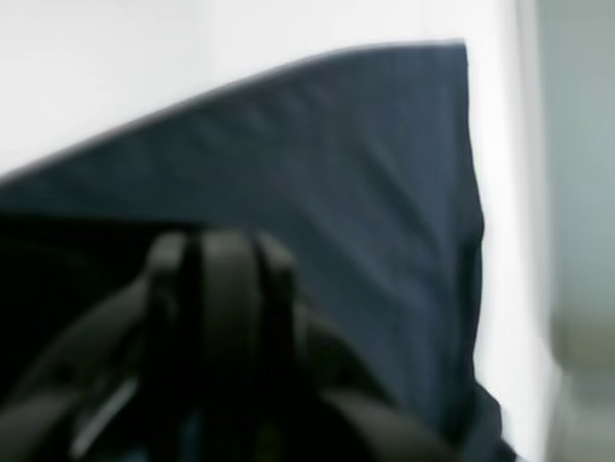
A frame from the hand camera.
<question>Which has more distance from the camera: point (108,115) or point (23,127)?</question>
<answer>point (108,115)</answer>
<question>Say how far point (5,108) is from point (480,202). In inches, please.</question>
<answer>17.1</answer>
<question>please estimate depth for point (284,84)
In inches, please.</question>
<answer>10.5</answer>
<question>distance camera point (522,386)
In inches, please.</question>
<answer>28.5</answer>
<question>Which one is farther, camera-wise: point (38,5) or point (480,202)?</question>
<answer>point (480,202)</answer>
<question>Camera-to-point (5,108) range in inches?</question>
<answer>6.1</answer>
